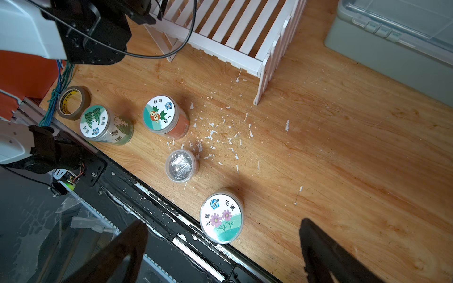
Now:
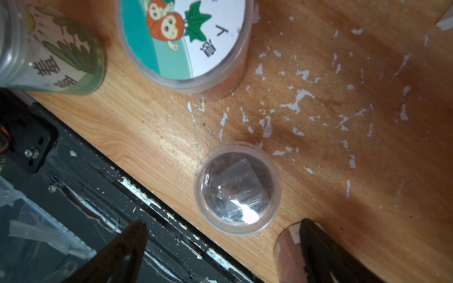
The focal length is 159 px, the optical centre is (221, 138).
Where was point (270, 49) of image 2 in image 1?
[198, 117]
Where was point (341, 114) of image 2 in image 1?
[228, 137]
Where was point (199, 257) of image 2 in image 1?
[173, 221]
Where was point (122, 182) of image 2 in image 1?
[136, 184]
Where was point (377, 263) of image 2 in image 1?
[258, 204]
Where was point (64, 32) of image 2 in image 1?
[121, 121]
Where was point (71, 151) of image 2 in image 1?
[112, 172]
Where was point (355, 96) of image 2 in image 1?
[232, 130]
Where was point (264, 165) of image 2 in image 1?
[188, 154]
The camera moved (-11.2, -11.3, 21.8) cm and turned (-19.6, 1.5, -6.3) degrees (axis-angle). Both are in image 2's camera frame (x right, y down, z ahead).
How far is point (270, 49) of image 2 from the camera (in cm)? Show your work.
Same point in image 1: (198, 117)
Lens distortion: small, but non-square pixels can throw off triangulation
Depth by eye ≈ 16.9 cm
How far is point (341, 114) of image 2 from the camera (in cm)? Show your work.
Same point in image 1: (228, 137)
Lens distortion: small
Corrected for the turn = (228, 137) rotated by (19.6, -1.5, 6.3) degrees = (227, 81)
Disparity in x = 227 - 341 = -114 px
Pixels from centre = 227 - 221 = 6 px
Depth = (focal length * move right - pixels from centre * move ahead) / disparity = (159 * (-11.2) - 6 * 21.8) / (-114) = (-1780.8 - 130.8) / (-114) = -1911.6 / (-114) = 16.8 cm
